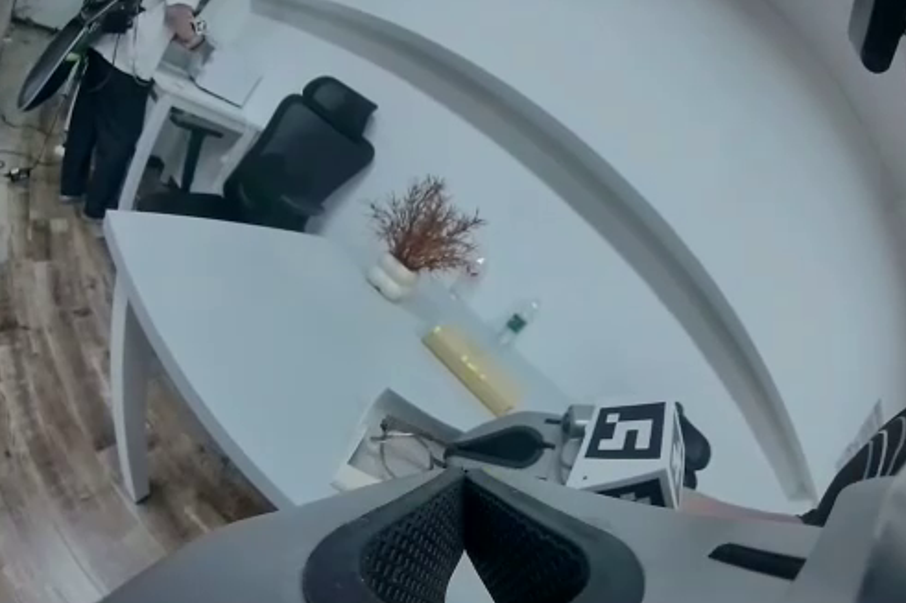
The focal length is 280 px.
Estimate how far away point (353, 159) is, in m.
1.005
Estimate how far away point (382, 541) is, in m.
0.060
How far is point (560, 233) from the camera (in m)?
0.999
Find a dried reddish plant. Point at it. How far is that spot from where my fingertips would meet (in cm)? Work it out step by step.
Where the fingertips would meet: at (475, 462), depth ≈ 11.0 cm
Dried reddish plant: at (419, 225), depth ≈ 51.8 cm
Forward = object depth - fingertip depth = 51.8 - 11.0 = 40.8 cm
Right of the fingertips ≈ -7.8 cm
Down from the fingertips ≈ -26.4 cm
Total distance = √(forward² + right² + down²) = √(40.8² + (-7.8)² + (-26.4)²) = 49.2 cm
